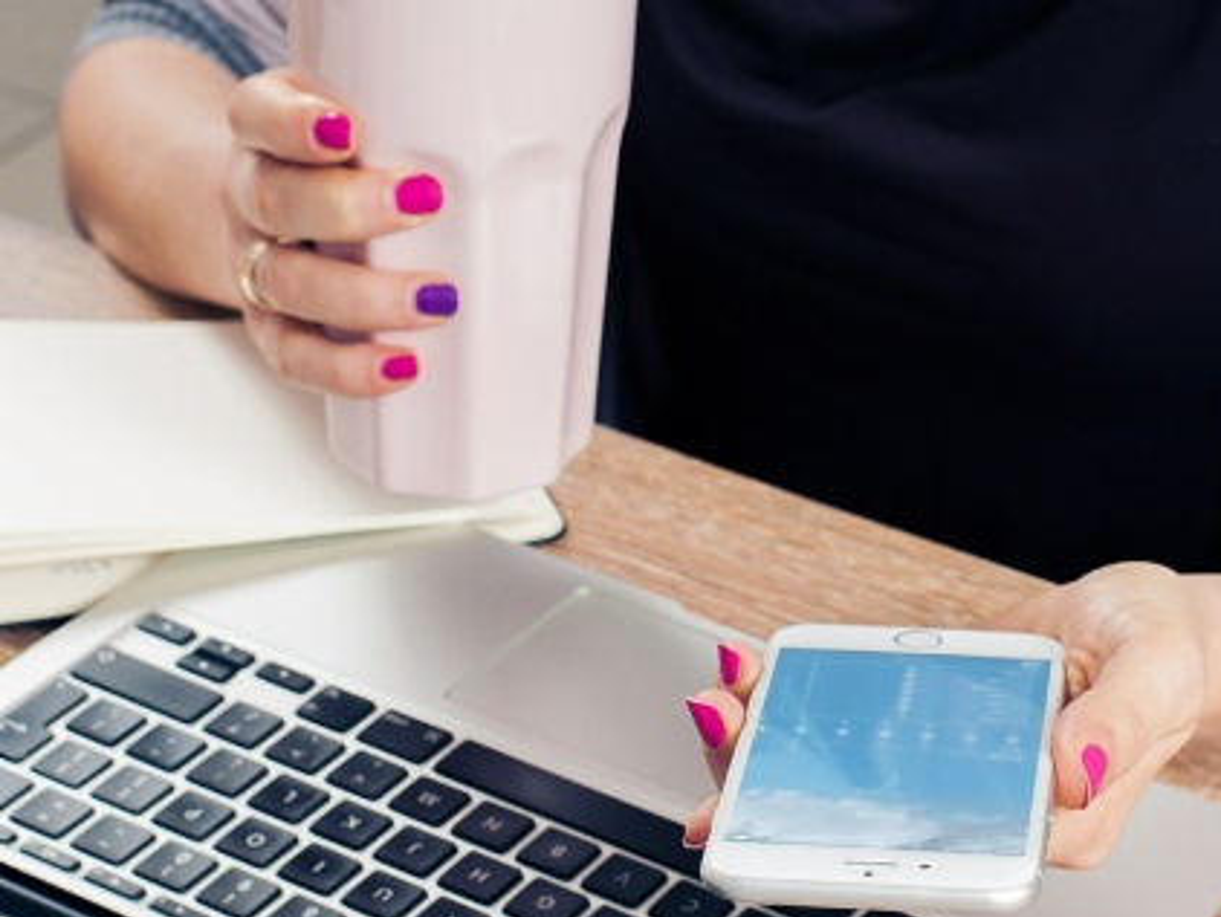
- Give me the direct distance from pixel (554,510) to the laptop trackpad at (603,687). Measure in inches.
- approximately 3.8 inches
- Is the white smartphone less than 60 inches out from the lens? Yes or no?
- yes
- I'd like to know the distance between the white smartphone at (892,770) and pixel (299,655). Measure in inches.
- approximately 7.4 inches
- Work out how far the laptop trackpad is from the camera's viewpoint. Measure in inches.
- approximately 38.9 inches
- Depth to pixel (302,250), please. Measure in inches.
- approximately 39.8 inches
- What's the distance to pixel (299,655) from the camera position? Measure in inches.
- approximately 38.9 inches
- Estimate how far from the lens pixel (1060,611) is. Measure in inches.
- approximately 37.3 inches
